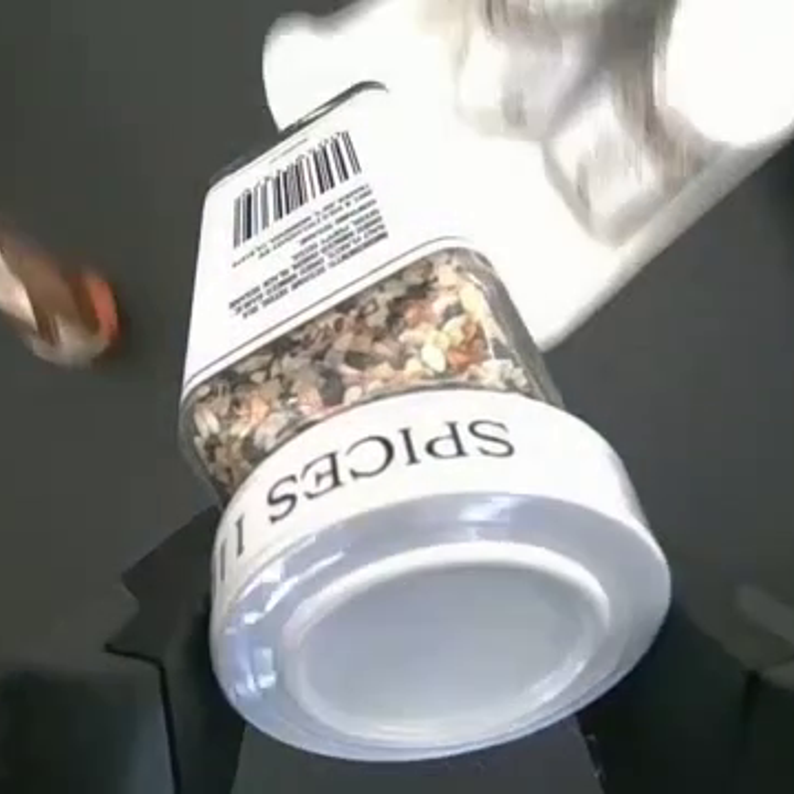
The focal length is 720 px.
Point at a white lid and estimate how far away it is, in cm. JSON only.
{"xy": [444, 581], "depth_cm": 6.6}
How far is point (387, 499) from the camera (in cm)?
6.3
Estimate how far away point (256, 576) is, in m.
0.07
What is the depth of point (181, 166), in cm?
32.4
